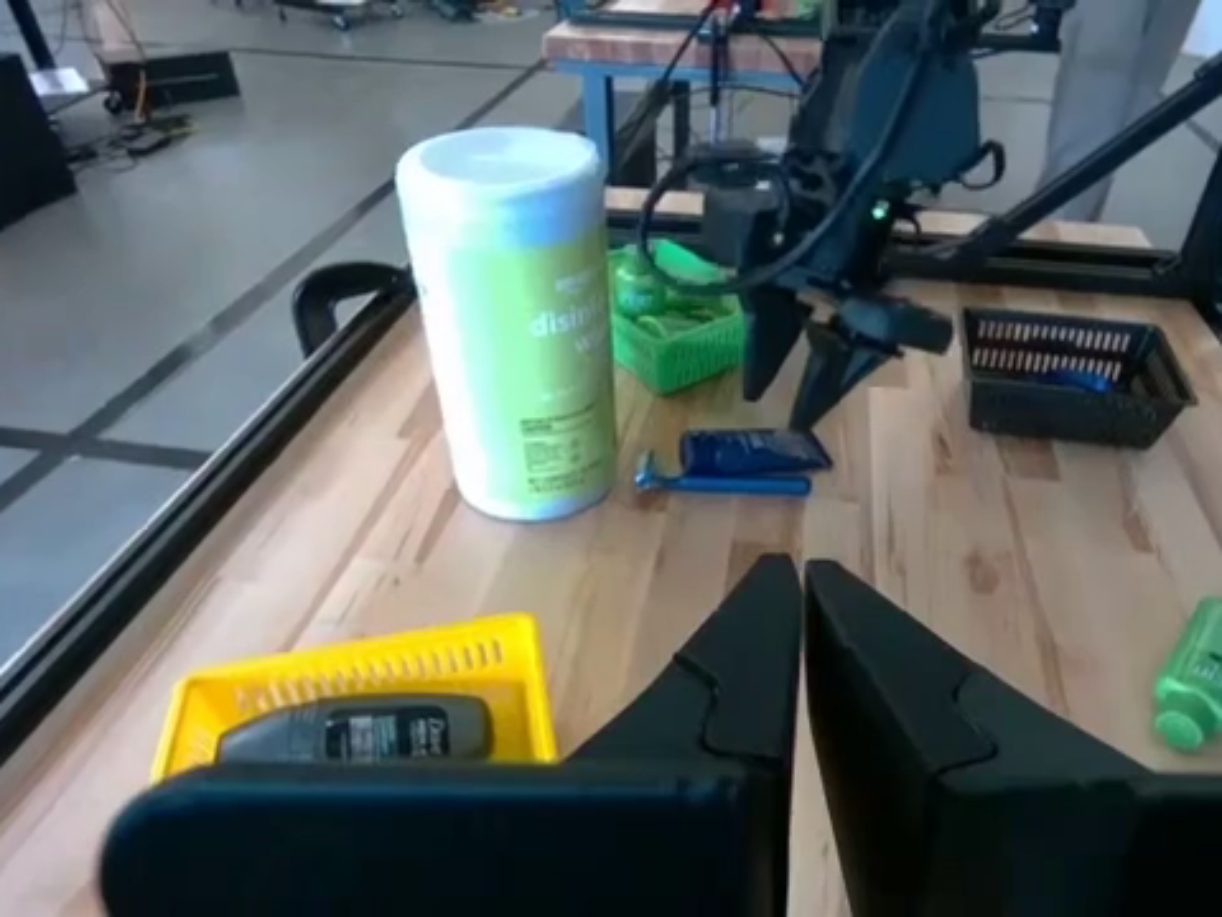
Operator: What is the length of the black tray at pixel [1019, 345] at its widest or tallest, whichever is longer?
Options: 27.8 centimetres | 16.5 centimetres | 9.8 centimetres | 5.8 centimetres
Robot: 16.5 centimetres
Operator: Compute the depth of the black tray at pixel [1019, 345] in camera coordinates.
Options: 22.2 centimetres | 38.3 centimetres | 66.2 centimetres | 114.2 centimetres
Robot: 66.2 centimetres
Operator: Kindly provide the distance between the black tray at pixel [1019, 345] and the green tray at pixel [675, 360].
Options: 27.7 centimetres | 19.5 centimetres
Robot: 27.7 centimetres
